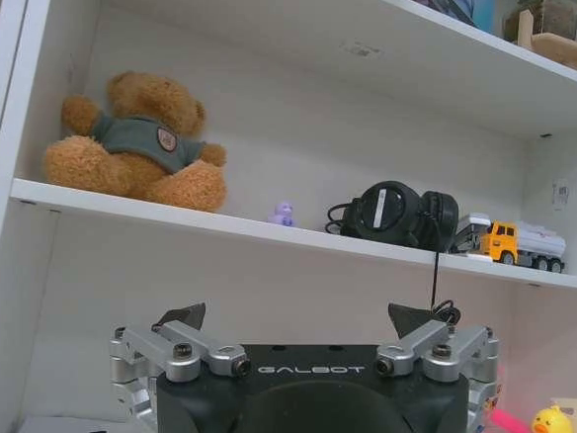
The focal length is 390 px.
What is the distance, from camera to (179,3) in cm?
58.4

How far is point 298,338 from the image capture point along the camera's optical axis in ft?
2.314

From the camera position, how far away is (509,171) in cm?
91.7

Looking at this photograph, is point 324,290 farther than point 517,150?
No

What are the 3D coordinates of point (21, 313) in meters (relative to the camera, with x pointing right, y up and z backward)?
(-0.329, -0.120, -0.460)

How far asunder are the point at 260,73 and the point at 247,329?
18.08 inches

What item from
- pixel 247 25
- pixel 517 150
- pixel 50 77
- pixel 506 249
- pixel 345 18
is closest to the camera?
pixel 50 77

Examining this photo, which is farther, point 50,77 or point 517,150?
point 517,150

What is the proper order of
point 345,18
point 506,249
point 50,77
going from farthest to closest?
point 506,249 → point 345,18 → point 50,77

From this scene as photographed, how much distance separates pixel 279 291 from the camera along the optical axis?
0.694 meters

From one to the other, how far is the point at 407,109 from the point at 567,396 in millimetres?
654

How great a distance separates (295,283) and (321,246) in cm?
25.4

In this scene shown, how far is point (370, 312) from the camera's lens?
763mm

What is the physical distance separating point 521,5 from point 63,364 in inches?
42.57

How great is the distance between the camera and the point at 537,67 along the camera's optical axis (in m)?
0.629

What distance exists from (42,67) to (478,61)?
0.621 meters

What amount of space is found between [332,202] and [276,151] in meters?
0.145

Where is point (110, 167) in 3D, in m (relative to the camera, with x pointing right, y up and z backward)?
(-0.196, 0.054, -0.418)

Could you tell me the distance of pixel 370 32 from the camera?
59.6 cm

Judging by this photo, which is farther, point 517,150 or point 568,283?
point 517,150

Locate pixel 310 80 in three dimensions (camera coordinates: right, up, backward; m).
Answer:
(0.042, 0.259, -0.738)

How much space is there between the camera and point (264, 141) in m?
0.699

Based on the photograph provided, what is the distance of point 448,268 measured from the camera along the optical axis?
559 millimetres
